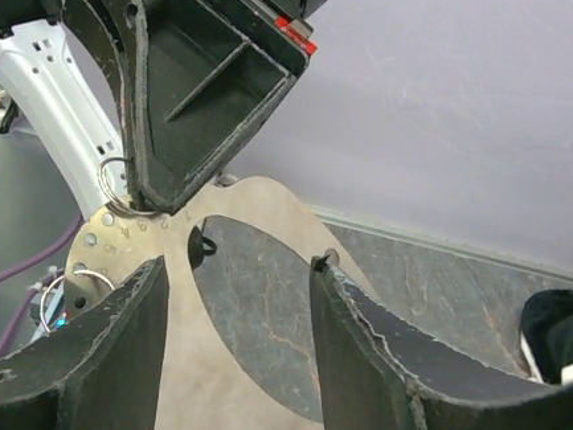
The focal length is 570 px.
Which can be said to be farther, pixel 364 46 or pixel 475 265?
pixel 475 265

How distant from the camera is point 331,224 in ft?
2.550

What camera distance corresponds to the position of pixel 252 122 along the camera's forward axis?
211mm

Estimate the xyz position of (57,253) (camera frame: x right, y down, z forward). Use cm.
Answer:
(-25.4, 4.2, 61.6)

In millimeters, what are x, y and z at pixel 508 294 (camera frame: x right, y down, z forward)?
(287, 103, 766)

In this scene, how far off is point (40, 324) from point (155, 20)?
1.384 feet

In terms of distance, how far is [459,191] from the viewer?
82.9cm

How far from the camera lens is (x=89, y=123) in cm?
48.5

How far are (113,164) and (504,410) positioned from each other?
1.556ft

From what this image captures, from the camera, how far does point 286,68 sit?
0.225 meters

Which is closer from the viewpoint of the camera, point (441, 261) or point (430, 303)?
point (430, 303)

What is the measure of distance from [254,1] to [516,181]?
677mm

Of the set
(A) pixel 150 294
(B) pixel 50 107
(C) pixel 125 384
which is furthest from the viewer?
(B) pixel 50 107

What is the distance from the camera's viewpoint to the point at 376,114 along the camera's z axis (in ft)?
2.497

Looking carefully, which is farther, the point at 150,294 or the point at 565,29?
the point at 565,29

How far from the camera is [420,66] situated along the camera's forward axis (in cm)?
71.6

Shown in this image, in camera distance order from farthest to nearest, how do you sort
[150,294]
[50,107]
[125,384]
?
[50,107] → [150,294] → [125,384]

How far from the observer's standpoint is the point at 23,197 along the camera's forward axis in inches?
26.04

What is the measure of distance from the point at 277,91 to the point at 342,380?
5.75 inches

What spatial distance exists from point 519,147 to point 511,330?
0.239 meters

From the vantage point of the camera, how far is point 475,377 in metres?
0.075

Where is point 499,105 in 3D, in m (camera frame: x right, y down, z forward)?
(0.267, -0.139, 0.741)

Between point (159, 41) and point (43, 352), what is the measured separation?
0.163m
